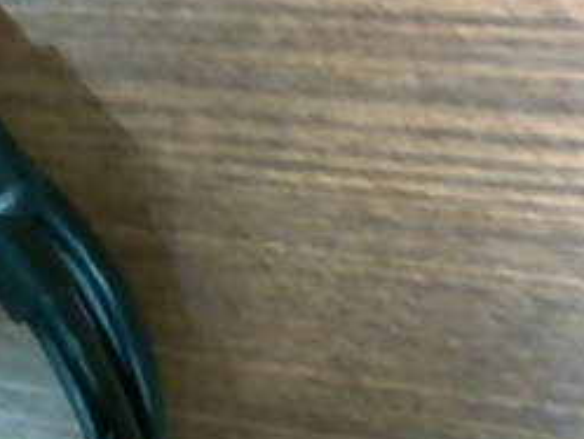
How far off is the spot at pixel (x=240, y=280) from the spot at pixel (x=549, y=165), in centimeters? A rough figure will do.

3 cm

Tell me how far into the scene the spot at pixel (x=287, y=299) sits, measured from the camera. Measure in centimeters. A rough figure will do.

9 cm

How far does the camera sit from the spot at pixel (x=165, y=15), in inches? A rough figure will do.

3 in

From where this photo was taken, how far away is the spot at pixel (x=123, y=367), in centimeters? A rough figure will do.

8 cm

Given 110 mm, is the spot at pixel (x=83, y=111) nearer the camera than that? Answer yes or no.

yes

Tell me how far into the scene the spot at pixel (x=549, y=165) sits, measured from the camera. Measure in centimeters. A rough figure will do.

8 cm

